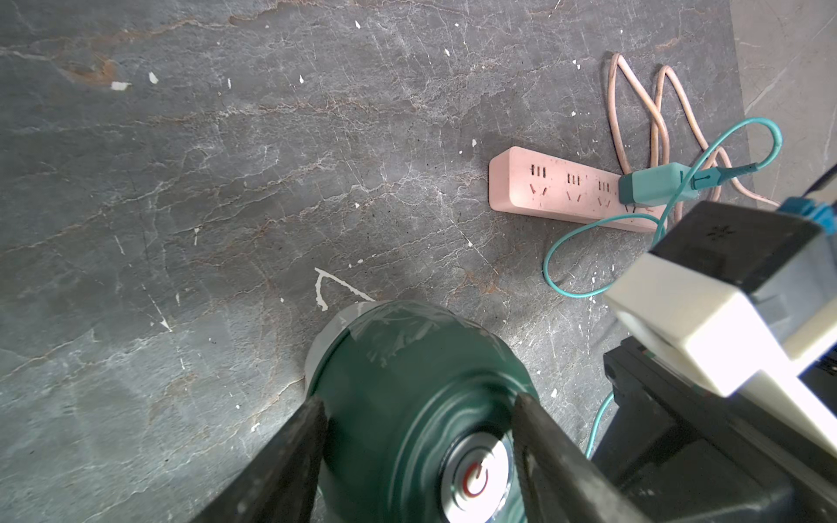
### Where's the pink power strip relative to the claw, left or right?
Right.

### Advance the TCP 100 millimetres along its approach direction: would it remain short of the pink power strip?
Yes.

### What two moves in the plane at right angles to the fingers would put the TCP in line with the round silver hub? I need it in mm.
Right: 17 millimetres; down: 5 millimetres.

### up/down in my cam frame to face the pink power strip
Up.

